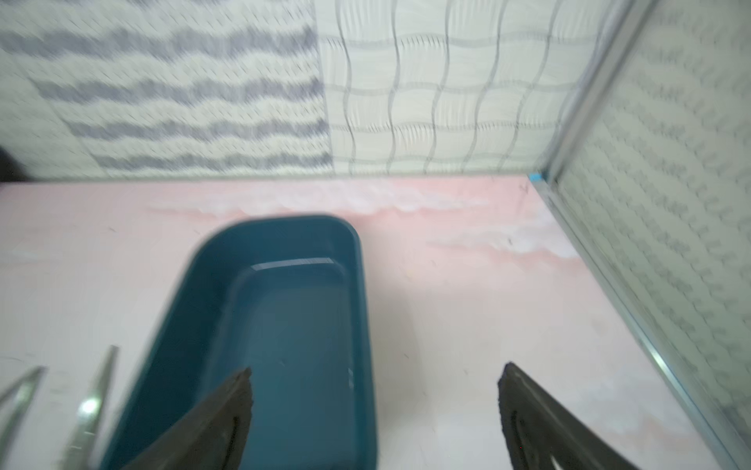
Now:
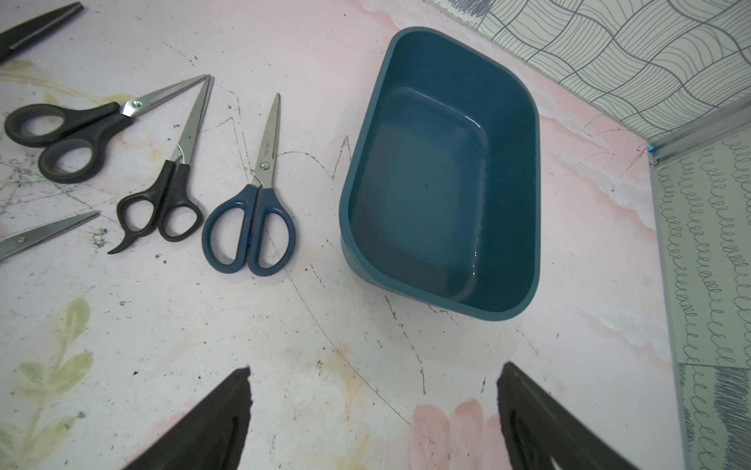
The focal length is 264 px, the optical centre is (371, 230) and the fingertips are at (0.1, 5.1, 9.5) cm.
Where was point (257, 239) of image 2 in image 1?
out of view
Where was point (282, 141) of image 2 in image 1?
[111, 397]
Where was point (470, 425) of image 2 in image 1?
out of view
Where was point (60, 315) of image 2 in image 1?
out of view
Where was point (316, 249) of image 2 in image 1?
out of view
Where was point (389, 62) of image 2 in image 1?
[183, 278]
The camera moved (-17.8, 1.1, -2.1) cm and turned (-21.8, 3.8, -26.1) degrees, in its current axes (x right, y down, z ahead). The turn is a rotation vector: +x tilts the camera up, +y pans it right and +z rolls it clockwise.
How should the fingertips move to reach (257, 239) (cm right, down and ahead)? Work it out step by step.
In image 1: out of view, so can't triangulate
Depth ≈ 20.7 cm
Right of the camera = (x - centre x) × depth / focal length = (257 - 371) × 20.7 / 264 = -8.9 cm
Down from the camera = (y - centre y) × depth / focal length = (239 - 230) × 20.7 / 264 = 0.7 cm
From the fingertips = (right, down, depth) - fingertips = (-8.9, 0.7, 20.7) - (0.1, 5.1, 9.5) = (-9.0, -4.4, 11.2) cm
Between the fingers? no
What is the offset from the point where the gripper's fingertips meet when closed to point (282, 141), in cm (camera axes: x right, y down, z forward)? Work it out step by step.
In image 1: (111, 397)
Lens distortion: small
With the camera's turn undone = (111, 397) rotated by (21.8, -3.8, 26.1) degrees = (70, 162)
Disparity in x = 70 - 282 = -212 px
Pixels from centre = 70 - 371 = -301 px
Depth = (focal length × move right - pixels from centre × move ahead) / disparity = (264 × (-17.8) - (-301) × (-2.1)) / (-212) = (-4699.2 - 632.1) / (-212) = -5331.3 / (-212) = 25.1 cm
Right of the camera ≈ -8.5 cm
Down from the camera ≈ -7.9 cm
From the fingertips = (right, down, depth) - fingertips = (-8.5, -7.9, 25.1) - (0.1, 5.1, 9.5) = (-8.6, -13.0, 15.6) cm
Between the fingers? no
